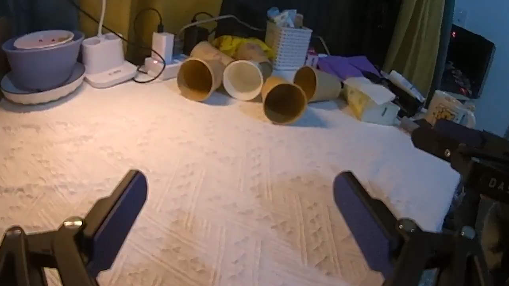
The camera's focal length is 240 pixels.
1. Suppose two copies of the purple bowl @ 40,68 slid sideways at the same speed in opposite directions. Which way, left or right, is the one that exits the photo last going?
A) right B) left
A)
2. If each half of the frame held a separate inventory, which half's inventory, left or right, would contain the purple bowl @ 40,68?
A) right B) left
B)
